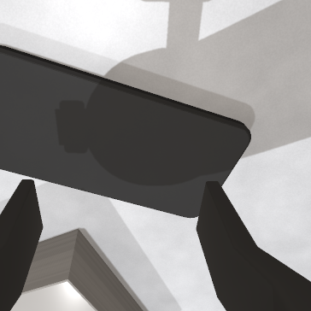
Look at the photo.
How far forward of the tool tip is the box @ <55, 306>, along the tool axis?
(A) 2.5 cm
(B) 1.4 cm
(A) 2.5 cm
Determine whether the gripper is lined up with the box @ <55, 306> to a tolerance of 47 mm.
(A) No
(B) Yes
(A) No
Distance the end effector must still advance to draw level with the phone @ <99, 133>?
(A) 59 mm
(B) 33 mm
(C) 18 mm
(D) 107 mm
(A) 59 mm
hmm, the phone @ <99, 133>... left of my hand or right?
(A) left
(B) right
(A) left
